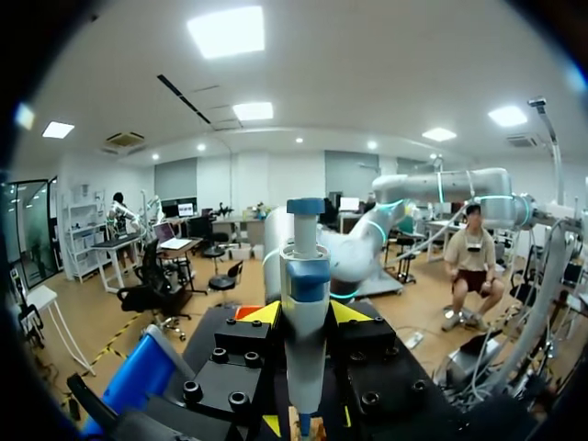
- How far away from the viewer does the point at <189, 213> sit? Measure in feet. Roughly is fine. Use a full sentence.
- The point at <189, 213> lies at roughly 16 ft from the camera.
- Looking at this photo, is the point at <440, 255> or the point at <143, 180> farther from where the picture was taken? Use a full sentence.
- Depth comparison of the point at <440, 255> and the point at <143, 180>: the farther is the point at <143, 180>.
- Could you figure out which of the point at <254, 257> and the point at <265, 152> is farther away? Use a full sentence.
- Between the point at <254, 257> and the point at <265, 152>, the object deeper in the scene is the point at <265, 152>.
